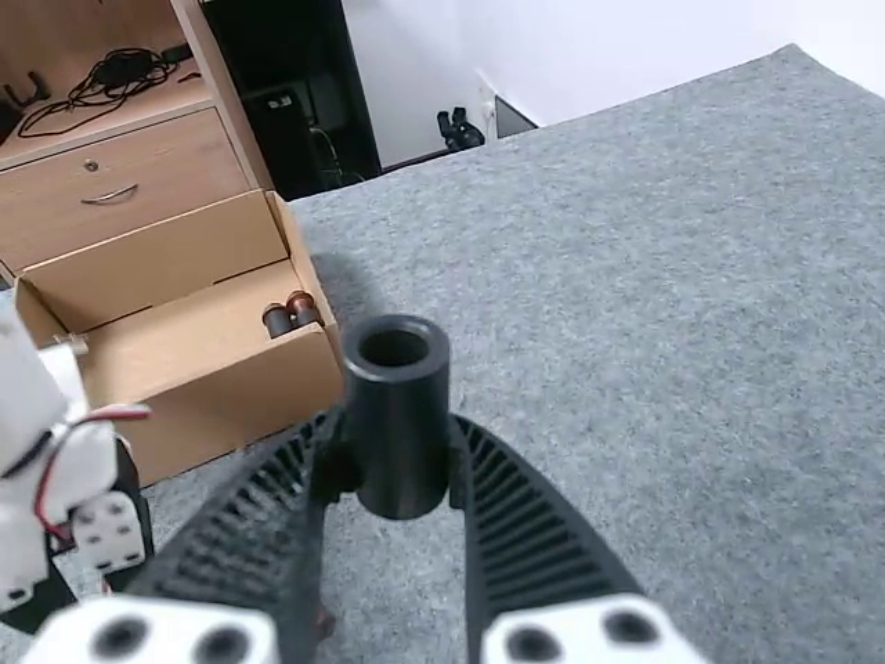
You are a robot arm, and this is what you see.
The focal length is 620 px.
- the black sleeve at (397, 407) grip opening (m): 0.020
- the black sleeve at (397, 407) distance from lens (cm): 11.3
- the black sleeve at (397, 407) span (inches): 1.7
